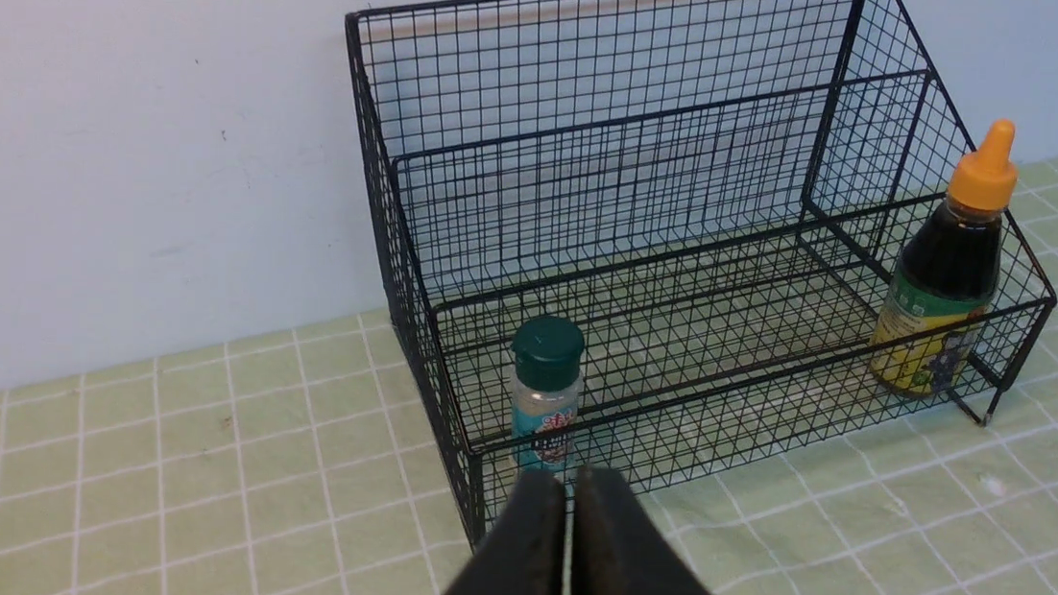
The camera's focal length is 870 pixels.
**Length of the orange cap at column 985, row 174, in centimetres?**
4.9 cm

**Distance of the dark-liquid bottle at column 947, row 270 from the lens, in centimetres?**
50.8 cm

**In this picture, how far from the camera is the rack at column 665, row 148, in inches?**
26.1 in

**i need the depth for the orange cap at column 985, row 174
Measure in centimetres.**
47.5 cm

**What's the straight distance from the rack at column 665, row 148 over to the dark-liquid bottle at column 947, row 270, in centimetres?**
23.5 cm

